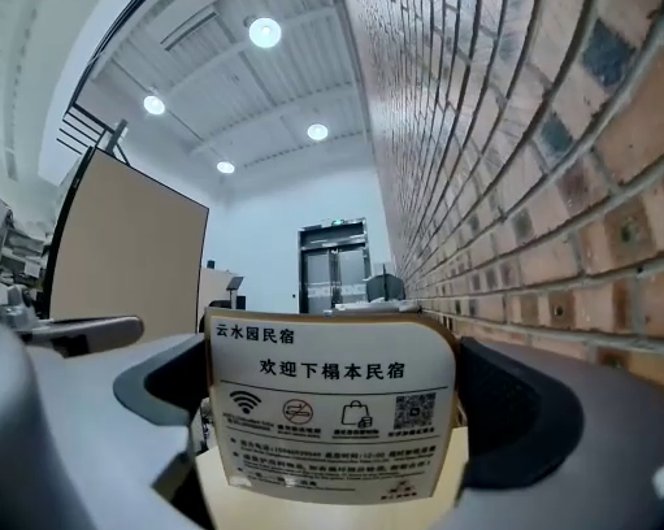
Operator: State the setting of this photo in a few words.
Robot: An indoor room with a brick wall
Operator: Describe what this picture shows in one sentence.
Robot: A gripper holds a white sign printed with Chinese text, icons and a QR code in a room with a brick wall, a high white ceiling with round lights, and a dark-framed double door in the background.
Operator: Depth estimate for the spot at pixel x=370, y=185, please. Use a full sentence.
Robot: From where the picture was taken, the spot at pixel x=370, y=185 is about 4.98 m away.
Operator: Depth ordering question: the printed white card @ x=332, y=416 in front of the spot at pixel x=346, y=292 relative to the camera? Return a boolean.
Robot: True
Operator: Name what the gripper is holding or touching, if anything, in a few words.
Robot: A printed white sign with Chinese text
